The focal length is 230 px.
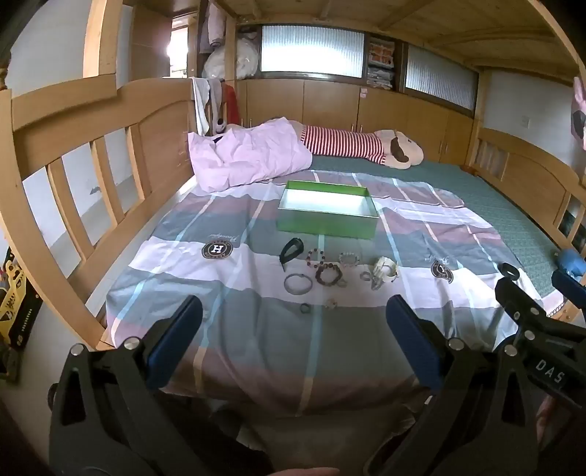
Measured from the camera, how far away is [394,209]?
764mm

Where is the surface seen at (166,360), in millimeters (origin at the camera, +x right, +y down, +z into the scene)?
(-51, 52, 69)

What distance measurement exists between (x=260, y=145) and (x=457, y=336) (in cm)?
95.4

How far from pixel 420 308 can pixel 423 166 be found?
48.18 inches

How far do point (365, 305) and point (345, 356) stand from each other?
125 millimetres

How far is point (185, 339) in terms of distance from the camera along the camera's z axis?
0.088 metres

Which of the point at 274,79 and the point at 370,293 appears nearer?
the point at 370,293

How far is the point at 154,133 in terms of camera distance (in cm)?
57.0

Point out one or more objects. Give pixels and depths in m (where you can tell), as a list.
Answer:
- pale charm [332,303]: 0.435 m
- striped plush toy [366,146]: 1.252 m
- pink pillow [245,157]: 0.878 m
- striped bedsheet [256,330]: 0.374 m
- dark ring [305,309]
- dark beaded bracelet [327,275]

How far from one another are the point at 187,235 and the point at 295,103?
1.198m

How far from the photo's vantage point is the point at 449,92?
3.939ft

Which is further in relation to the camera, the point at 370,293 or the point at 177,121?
the point at 177,121

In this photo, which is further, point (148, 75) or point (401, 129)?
point (148, 75)

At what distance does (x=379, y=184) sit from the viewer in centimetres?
93.4

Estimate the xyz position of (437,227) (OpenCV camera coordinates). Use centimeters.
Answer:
(50.9, -1.7, 68.1)

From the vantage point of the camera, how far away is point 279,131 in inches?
39.44

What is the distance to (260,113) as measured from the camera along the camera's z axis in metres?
1.382

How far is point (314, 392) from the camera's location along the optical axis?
298 millimetres
